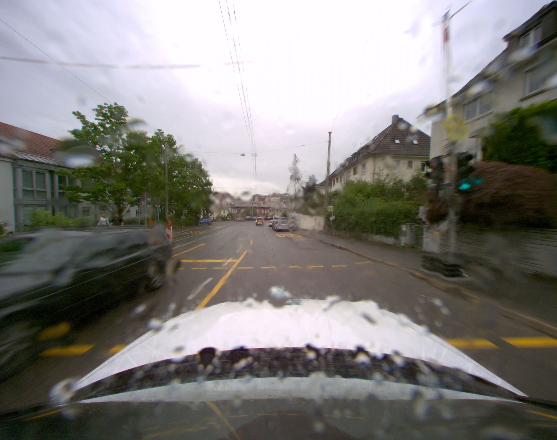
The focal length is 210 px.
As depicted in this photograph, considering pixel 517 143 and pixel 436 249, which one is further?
pixel 436 249

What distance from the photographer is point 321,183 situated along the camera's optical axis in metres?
51.2

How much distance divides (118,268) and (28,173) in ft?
71.6

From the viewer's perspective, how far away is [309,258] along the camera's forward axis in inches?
331

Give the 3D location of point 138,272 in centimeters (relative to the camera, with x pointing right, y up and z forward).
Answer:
(-266, -98, 408)

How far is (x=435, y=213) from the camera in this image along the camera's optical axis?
22.4 ft

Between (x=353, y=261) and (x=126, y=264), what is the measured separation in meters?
6.75

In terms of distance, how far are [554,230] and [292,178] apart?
139ft

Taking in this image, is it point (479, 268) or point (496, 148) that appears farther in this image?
point (496, 148)

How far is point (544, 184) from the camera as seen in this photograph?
5037mm

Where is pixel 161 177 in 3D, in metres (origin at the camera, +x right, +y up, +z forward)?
(-11.33, 4.04, 20.70)

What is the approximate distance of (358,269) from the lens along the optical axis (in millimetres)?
6499

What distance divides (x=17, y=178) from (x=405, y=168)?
1377 inches

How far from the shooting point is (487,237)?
6.10 meters

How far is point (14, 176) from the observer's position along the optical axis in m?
16.2

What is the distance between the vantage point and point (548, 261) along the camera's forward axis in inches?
185

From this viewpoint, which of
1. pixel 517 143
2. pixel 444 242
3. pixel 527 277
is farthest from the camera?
pixel 444 242

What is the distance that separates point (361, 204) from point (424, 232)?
19.7 feet

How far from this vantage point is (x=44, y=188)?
705 inches

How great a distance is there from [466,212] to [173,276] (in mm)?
8344

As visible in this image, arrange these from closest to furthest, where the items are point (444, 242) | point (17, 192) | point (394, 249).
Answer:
point (444, 242)
point (394, 249)
point (17, 192)

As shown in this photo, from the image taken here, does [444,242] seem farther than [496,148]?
Yes

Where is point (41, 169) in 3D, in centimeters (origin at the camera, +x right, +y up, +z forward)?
(-1929, 403, 1750)
